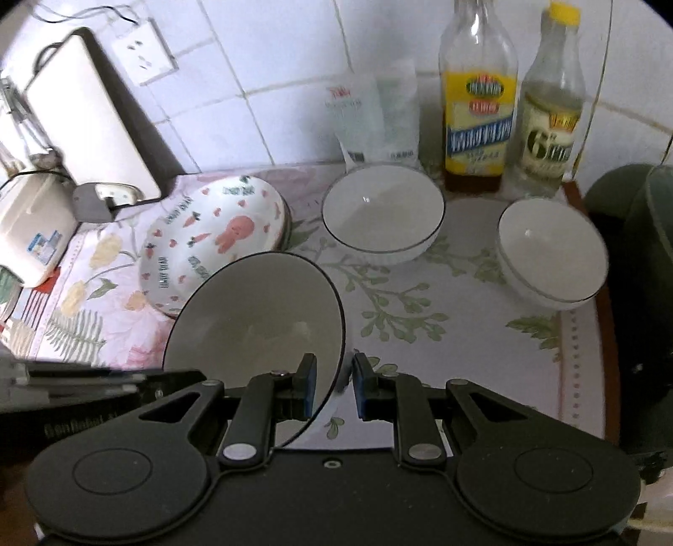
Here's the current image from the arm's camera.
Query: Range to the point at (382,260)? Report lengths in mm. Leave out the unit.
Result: 267
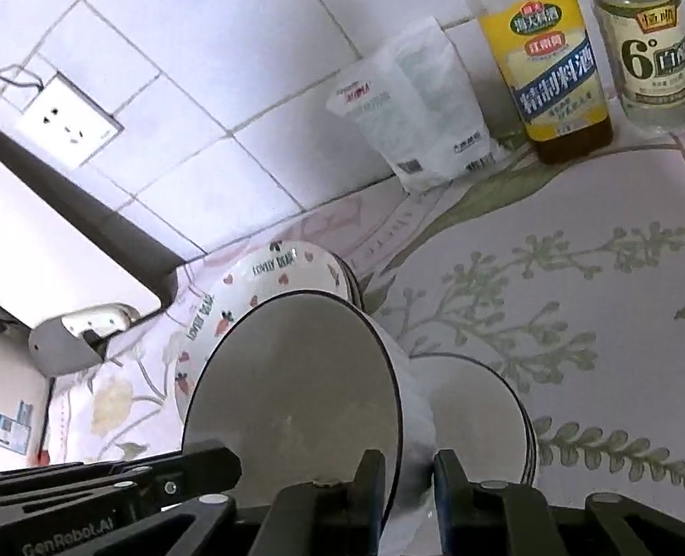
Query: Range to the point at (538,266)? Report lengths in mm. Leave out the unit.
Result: 365
